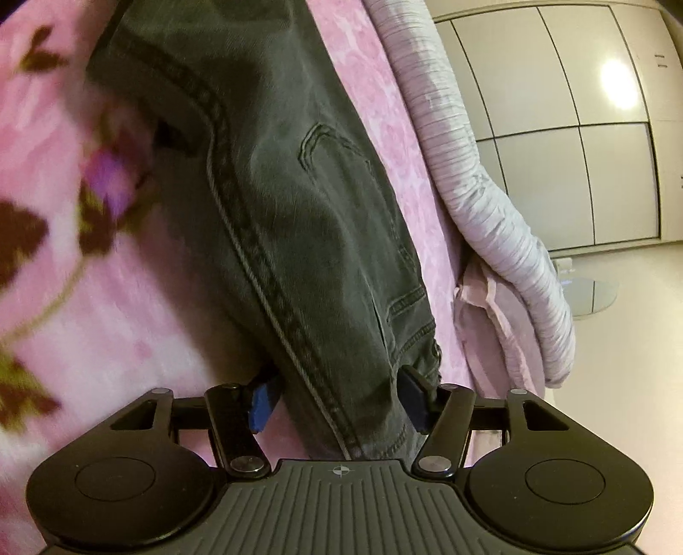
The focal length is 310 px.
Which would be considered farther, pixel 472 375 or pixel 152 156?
pixel 472 375

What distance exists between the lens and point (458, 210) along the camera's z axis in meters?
0.669

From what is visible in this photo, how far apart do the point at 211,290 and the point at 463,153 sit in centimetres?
66.6

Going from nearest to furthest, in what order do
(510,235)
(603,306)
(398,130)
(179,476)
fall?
(179,476)
(398,130)
(510,235)
(603,306)

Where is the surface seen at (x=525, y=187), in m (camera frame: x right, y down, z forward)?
(1.180, -0.700, 1.689)

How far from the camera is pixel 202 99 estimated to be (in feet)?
0.283

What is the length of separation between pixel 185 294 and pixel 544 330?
850 mm

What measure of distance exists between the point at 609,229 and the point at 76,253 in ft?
8.110

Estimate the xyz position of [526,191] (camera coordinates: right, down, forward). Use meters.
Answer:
(1.193, -0.673, 1.701)

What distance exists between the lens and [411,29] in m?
0.485

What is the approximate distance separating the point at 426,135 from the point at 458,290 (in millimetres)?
366

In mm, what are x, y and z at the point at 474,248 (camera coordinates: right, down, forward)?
(324, -119, 719)

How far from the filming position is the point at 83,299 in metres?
0.084

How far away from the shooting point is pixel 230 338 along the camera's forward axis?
0.476 ft

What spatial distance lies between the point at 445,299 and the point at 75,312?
62.9 cm

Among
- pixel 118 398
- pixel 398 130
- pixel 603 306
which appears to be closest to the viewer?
pixel 118 398

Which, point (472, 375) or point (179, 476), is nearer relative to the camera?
point (179, 476)

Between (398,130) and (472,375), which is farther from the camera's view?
(472,375)

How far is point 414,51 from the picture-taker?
0.505 meters

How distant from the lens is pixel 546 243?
1811 mm

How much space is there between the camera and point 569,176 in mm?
1524

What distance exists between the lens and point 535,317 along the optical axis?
70.7 cm

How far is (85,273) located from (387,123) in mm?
491
